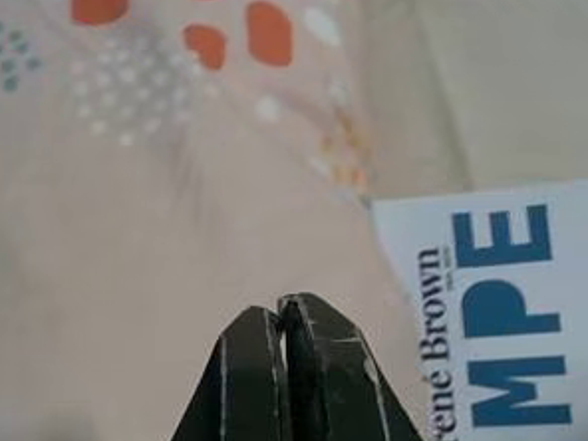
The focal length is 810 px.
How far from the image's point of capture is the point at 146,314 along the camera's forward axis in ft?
0.955

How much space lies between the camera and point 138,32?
14.15 inches

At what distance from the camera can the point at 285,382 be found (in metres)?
0.087

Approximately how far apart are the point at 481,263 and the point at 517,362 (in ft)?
0.151

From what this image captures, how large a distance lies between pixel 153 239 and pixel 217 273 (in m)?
0.028

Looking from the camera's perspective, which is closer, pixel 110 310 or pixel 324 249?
pixel 110 310

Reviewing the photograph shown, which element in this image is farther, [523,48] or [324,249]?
[523,48]

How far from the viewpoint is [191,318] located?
0.966ft

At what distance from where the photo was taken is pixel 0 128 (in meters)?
0.333

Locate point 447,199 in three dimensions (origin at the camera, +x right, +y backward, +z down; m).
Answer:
(0.069, -0.374, -0.009)

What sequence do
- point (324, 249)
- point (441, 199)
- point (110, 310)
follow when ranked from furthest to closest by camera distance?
point (441, 199), point (324, 249), point (110, 310)

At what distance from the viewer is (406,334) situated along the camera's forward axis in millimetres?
340

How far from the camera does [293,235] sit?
328mm

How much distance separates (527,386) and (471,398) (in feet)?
0.079

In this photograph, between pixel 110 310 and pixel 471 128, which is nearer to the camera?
pixel 110 310

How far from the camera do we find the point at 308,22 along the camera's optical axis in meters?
0.399

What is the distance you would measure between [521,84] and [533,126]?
3.1 centimetres

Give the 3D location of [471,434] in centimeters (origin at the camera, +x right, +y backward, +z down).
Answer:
(7.8, -36.1, 9.5)

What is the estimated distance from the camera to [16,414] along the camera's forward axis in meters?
0.266

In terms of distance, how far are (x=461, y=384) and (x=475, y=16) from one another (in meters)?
0.241

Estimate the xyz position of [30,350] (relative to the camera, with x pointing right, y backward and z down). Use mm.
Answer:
(-94, -279, 47)

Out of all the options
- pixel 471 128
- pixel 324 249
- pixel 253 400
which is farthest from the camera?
pixel 471 128

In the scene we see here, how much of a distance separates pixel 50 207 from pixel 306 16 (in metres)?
0.165
